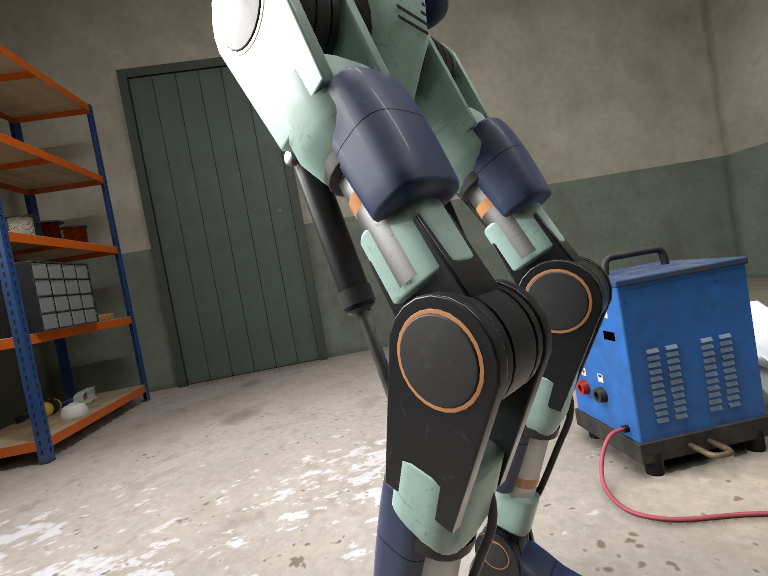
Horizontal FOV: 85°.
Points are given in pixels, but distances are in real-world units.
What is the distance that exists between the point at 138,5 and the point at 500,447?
3553 mm

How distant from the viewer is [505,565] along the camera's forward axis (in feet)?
1.96

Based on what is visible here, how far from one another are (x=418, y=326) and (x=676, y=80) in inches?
153.16

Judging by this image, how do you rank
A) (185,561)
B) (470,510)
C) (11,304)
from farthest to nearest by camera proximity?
(11,304) > (185,561) > (470,510)

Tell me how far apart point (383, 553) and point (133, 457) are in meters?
1.57

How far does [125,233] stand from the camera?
2.79 metres

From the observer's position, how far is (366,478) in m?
1.11

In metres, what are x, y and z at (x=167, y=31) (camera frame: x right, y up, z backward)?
(-1.429, 1.693, -2.790)

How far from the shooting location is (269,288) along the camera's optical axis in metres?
2.86

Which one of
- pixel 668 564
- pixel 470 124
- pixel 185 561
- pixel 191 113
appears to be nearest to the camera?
pixel 470 124

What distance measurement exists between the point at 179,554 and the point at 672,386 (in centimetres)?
111.8

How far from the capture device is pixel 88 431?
2090mm

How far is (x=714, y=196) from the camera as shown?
3.20 m

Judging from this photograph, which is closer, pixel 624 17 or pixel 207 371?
pixel 207 371

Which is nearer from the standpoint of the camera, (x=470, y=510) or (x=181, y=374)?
(x=470, y=510)

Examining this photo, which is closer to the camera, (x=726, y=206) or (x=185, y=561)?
(x=185, y=561)

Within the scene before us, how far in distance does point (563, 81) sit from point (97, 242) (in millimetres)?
3413

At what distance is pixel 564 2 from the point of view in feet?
10.01

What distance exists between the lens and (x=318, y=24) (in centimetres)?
41.3

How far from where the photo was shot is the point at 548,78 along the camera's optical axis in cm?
305.1

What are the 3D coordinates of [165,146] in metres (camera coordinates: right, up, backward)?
(-1.438, 0.931, -2.781)

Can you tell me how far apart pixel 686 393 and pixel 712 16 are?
359.8 centimetres

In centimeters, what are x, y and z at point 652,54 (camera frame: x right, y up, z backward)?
(198.5, 172.6, -312.5)
